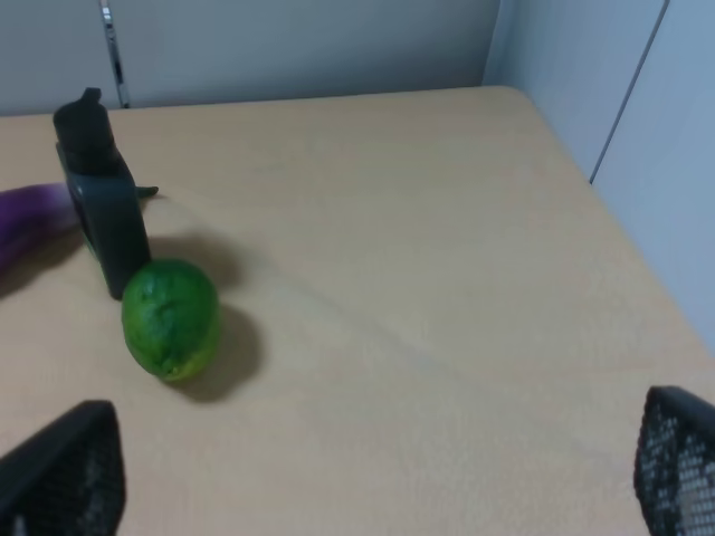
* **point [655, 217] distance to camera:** 53.9 cm.
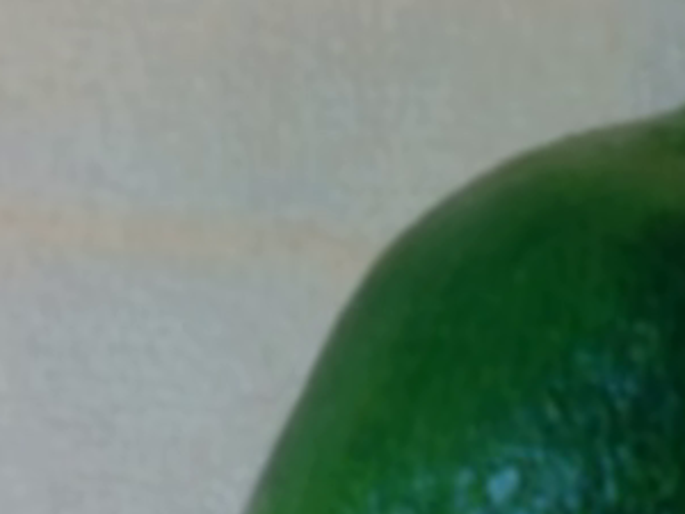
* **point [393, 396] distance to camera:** 9.5 cm.
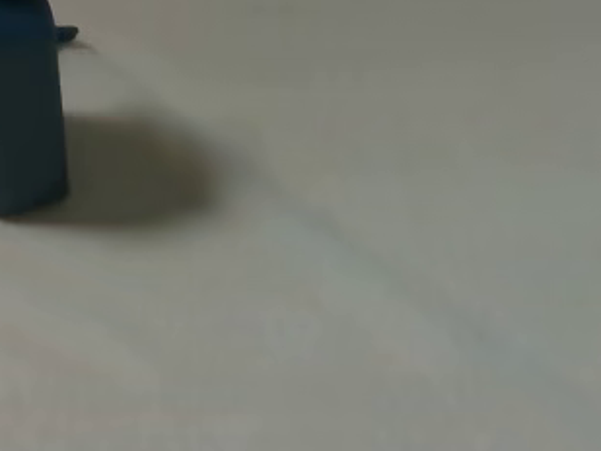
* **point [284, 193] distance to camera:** 52.1 cm.
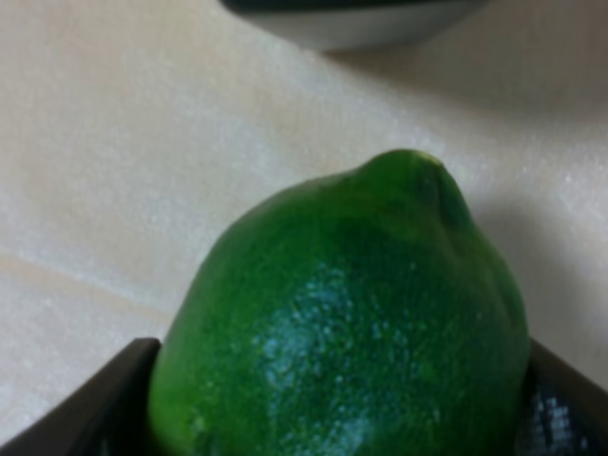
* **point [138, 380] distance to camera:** 9.7 cm.
